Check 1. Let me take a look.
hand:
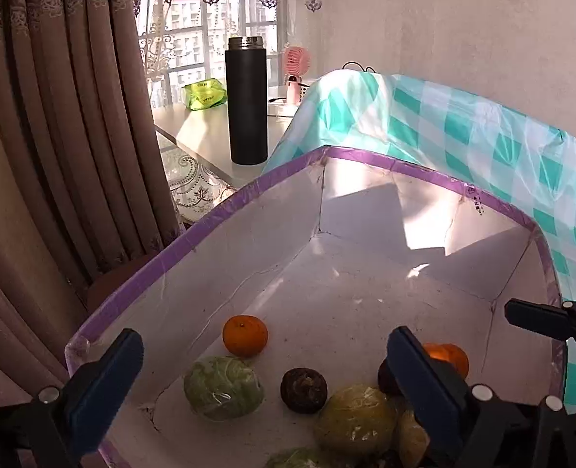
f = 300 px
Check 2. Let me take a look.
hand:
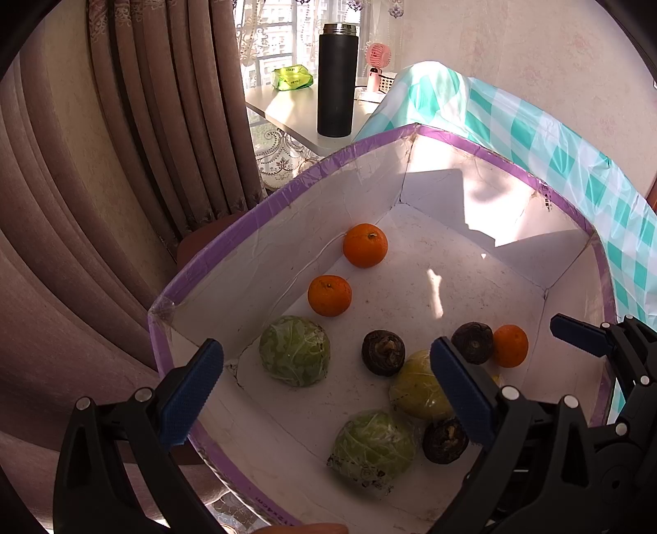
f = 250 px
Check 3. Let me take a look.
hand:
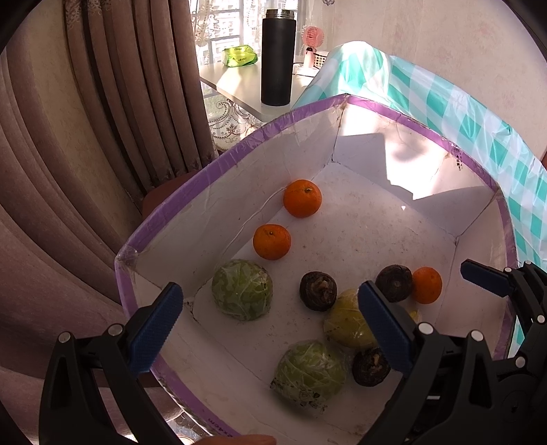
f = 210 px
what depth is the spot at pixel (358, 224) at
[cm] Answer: The depth is 25 centimeters.
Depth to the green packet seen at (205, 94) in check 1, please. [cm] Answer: I'd estimate 82 centimeters.
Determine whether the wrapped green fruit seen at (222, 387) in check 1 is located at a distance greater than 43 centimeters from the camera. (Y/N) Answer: N.
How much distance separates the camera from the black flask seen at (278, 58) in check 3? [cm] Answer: The depth is 32 centimeters.
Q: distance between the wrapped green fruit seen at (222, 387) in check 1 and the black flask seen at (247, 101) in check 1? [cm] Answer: I'd say 40 centimeters.
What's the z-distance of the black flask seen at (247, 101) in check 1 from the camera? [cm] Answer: Roughly 43 centimeters.
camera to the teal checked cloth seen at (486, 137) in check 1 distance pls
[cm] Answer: The camera is 47 centimeters from the teal checked cloth seen at (486, 137) in check 1.
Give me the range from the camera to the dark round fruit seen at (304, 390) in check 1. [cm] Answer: 20 centimeters.
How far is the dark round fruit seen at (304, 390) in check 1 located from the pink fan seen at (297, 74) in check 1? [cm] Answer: About 81 centimeters.
